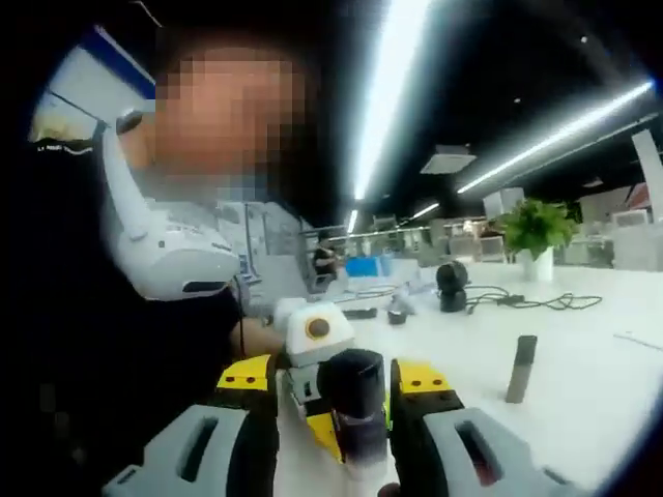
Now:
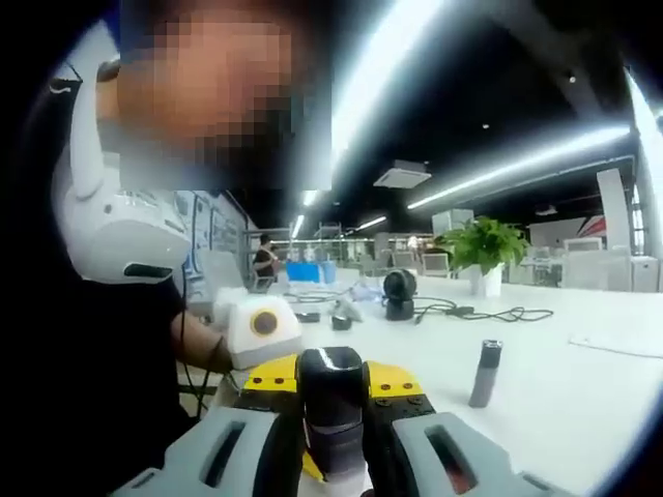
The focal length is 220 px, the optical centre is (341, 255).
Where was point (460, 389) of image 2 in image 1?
[501, 383]
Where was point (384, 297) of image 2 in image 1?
[438, 289]
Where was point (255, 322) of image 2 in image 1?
[309, 327]
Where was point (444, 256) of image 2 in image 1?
[499, 239]
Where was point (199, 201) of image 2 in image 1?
[249, 209]
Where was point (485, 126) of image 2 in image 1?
[516, 101]
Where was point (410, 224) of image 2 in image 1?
[463, 208]
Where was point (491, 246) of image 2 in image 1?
[539, 230]
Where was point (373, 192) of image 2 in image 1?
[421, 179]
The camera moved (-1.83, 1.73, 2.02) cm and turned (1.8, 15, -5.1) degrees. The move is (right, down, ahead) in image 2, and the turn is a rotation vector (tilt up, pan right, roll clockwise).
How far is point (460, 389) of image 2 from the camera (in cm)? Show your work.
Same point in image 1: (501, 383)
Lens distortion: too large to triangulate
Depth ≈ 21.6 cm
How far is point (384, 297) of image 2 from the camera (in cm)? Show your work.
Same point in image 1: (438, 289)
Lens distortion: too large to triangulate
Depth ≈ 80.9 cm
